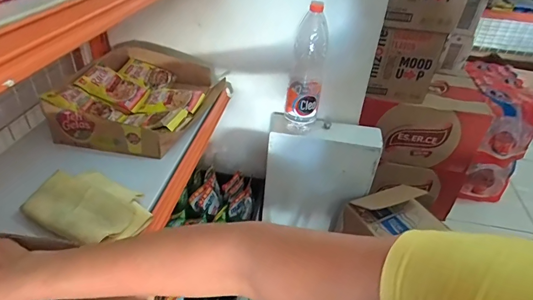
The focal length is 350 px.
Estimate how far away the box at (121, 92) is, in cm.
83.8
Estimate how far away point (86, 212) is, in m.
0.546
